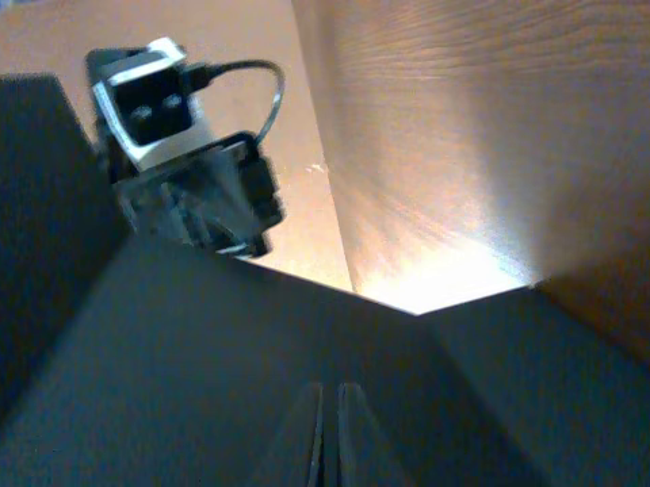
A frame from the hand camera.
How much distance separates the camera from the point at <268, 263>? Approximately 1045 mm
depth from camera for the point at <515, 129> Approximately 267 mm
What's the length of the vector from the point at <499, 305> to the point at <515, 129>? Approximately 110 mm
